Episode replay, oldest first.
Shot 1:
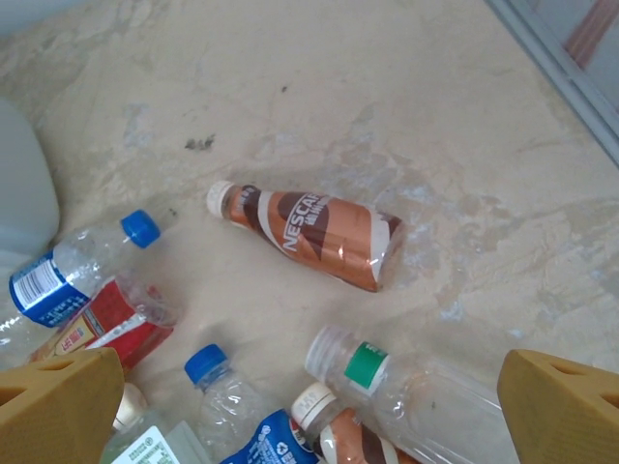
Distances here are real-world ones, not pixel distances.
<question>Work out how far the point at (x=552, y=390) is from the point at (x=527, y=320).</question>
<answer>24.2 cm</answer>
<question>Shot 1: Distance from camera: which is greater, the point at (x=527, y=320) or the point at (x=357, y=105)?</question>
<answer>The point at (x=357, y=105)</answer>
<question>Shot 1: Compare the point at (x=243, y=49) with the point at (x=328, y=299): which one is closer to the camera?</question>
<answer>The point at (x=328, y=299)</answer>
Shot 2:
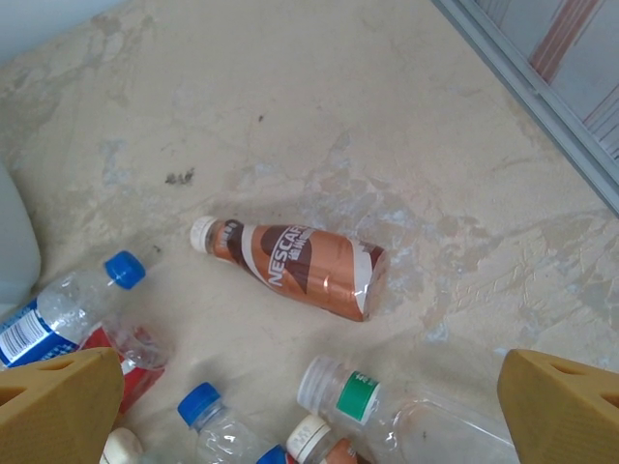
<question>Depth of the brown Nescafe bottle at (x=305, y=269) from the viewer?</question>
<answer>26.9 cm</answer>
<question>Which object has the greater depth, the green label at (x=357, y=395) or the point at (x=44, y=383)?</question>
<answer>The green label at (x=357, y=395)</answer>
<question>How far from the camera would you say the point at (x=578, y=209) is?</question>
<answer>31.2 cm</answer>
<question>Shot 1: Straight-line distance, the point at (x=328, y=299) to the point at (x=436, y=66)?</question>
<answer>24.4 cm</answer>
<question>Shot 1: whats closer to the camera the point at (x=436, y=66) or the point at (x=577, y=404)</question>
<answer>The point at (x=577, y=404)</answer>
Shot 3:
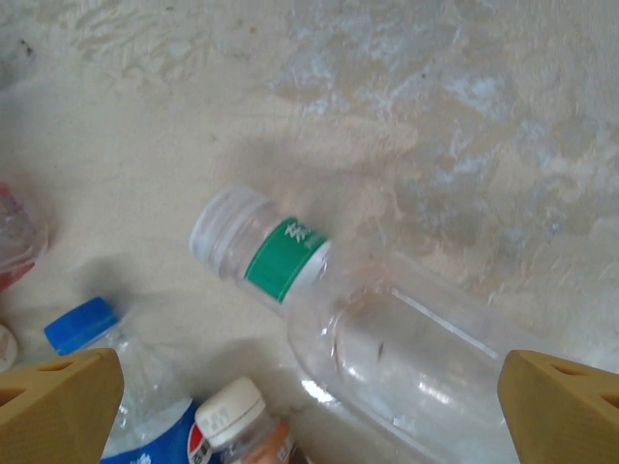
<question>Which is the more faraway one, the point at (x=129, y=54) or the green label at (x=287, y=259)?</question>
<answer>The point at (x=129, y=54)</answer>
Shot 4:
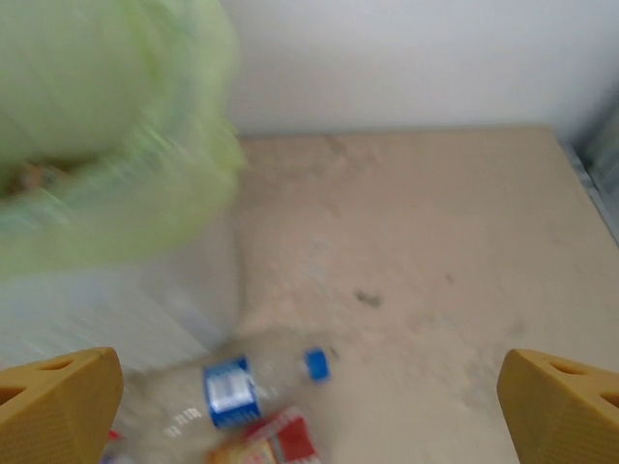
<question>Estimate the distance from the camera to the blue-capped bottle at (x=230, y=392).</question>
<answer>33.2 cm</answer>
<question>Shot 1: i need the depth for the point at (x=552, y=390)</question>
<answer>7.4 cm</answer>
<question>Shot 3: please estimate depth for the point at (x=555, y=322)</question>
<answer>17.3 cm</answer>
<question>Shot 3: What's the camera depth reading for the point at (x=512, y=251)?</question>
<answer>17.1 cm</answer>
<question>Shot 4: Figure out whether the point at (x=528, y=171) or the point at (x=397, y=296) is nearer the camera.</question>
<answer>The point at (x=397, y=296)</answer>
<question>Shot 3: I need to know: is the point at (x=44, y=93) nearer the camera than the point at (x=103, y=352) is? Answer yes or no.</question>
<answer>No</answer>
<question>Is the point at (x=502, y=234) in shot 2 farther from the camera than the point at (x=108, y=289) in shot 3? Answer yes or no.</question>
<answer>Yes</answer>
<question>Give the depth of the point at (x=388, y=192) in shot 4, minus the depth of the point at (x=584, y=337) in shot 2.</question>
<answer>23.6 cm</answer>
